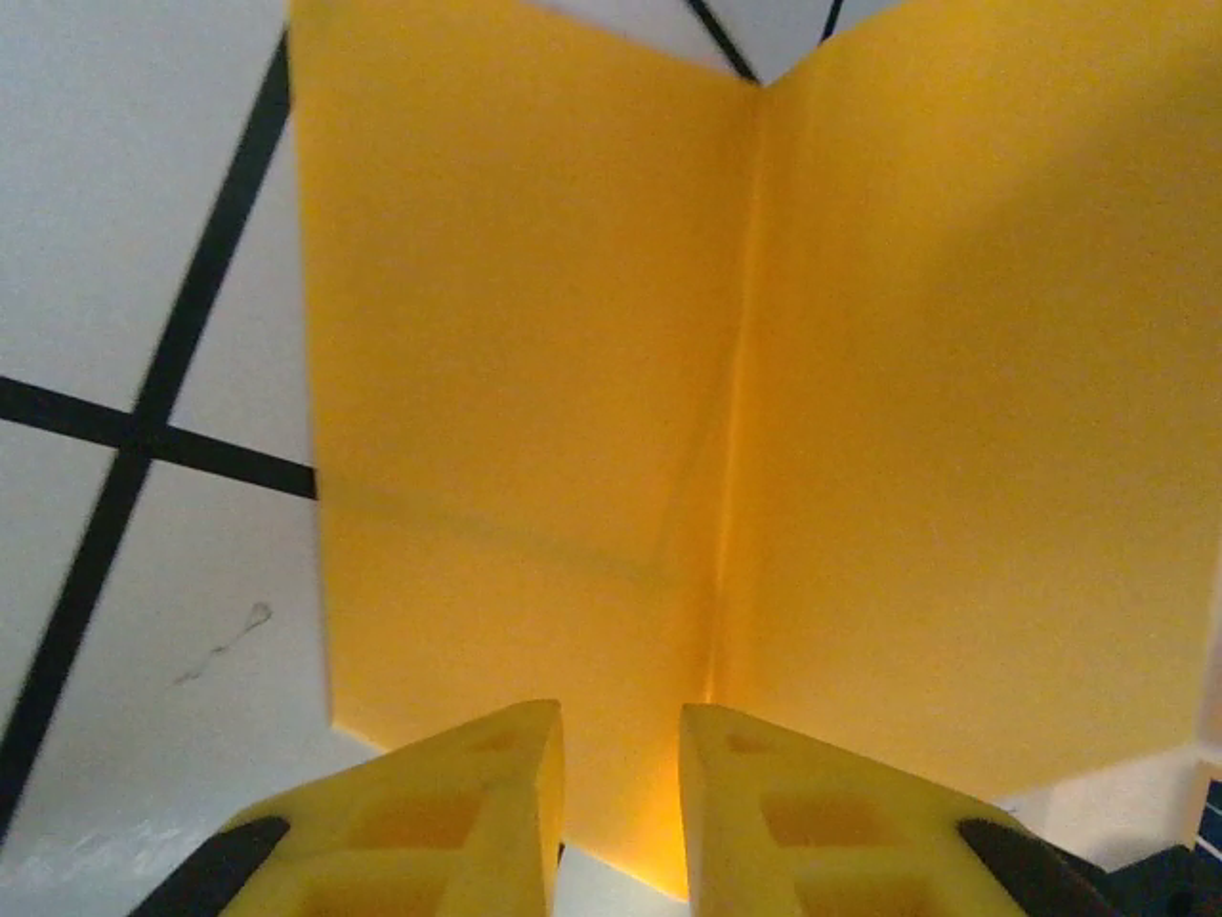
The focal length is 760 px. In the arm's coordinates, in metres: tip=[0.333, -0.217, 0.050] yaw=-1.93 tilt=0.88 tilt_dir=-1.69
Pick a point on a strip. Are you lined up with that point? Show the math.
Strip: pixel (48, 673)
Where the gripper would land if lowered straight down: (430, 640)
Offset right in the picture ≈ -0.048 m
Offset up in the picture ≈ 0.015 m, ignoring height (the point only appears below the landing spot because of the viewpoint)
Picture right, in the arm's axes = (cos(yaw), sin(yaw)) = (cos(-1.93), sin(-1.93)) = (-0.352, -0.936)
Picture up, in the arm's axes = (-sin(yaw), cos(yaw)) = (0.936, -0.352)
Move = offset right × picture right + offset up × picture up = -0.048 × (-0.352, -0.936) + 0.015 × (0.936, -0.352) = (0.031, 0.040) m
Target = tip + move = (0.333, -0.217) + (0.031, 0.040) = (0.364, -0.177) m
Length of the move = √(0.031² + 0.040²) = 0.051 m
Lined up (within 0.02 m)? 0.051 ≥ 0.02, so no
